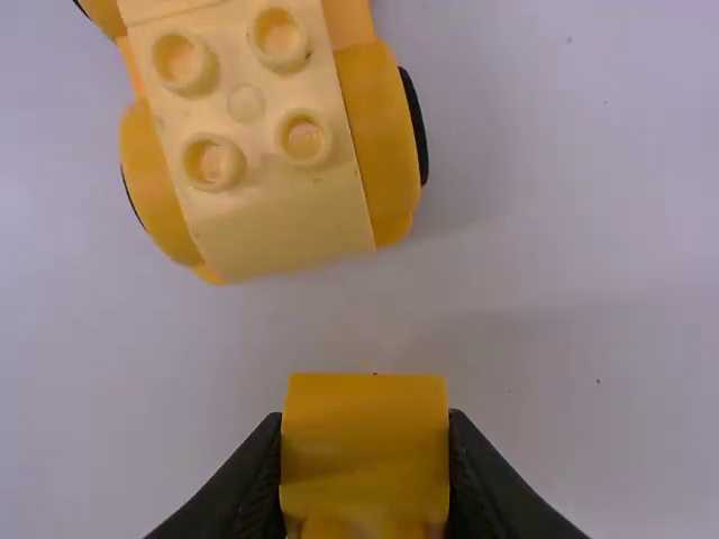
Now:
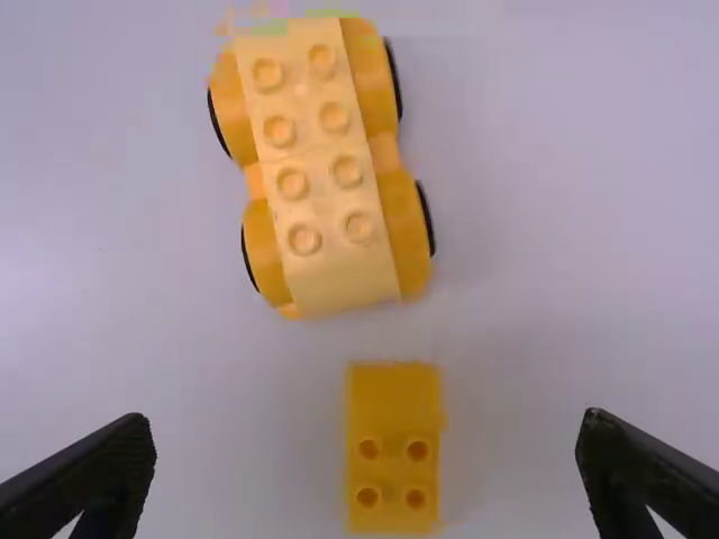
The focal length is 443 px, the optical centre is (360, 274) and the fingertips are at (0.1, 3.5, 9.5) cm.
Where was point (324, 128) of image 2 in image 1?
out of view
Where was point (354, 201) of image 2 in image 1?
[297, 94]
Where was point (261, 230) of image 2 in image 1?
[144, 149]
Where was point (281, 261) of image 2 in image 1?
[178, 200]
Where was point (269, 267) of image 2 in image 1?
[162, 209]
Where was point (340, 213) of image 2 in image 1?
[275, 117]
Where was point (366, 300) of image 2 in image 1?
[324, 254]
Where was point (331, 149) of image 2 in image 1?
[253, 1]
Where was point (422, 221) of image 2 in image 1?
[410, 129]
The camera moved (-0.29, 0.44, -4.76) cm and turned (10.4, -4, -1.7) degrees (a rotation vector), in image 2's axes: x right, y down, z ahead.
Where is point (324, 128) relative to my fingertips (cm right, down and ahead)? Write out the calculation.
Match in image 1: out of view, so can't triangulate
Estimated depth ≈ 12.5 cm
Right of the camera = (x - centre x) * depth / focal length = (324 - 360) * 12.5 / 443 = -1.0 cm
Down from the camera = (y - centre y) * depth / focal length = (128 - 274) * 12.5 / 443 = -4.1 cm
From the fingertips = (right, down, depth) - fingertips = (-1.0, -4.1, 12.5) - (0.1, 3.5, 9.5) = (-1.1, -7.6, 3.0) cm
Would the fingertips close on that exact spot? no
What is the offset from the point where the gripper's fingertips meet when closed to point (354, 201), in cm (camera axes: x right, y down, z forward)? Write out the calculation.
Match in image 1: (297, 94)
Lens distortion: small
With the camera's turn undone = (297, 94) rotated by (-10.4, 4, 1.7) degrees = (335, 182)
Disparity in x = 335 - 354 = -19 px
Pixels from centre = 335 - 360 = -25 px
Depth = (focal length * move right - pixels from centre * move ahead) / disparity = (443 * (-0.29) - (-25) * (-4.76)) / (-19) = (-128.47 - 119) / (-19) = -247.47 / (-19) = 13.0 cm
Right of the camera = (x - centre x) * depth / focal length = (354 - 360) * 13.0 / 443 = -0.2 cm
Down from the camera = (y - centre y) * depth / focal length = (201 - 274) * 13.0 / 443 = -2.1 cm
From the fingertips = (right, down, depth) - fingertips = (-0.2, -2.1, 13.0) - (0.1, 3.5, 9.5) = (-0.3, -5.6, 3.5) cm
Would the fingertips close on that exact spot? no
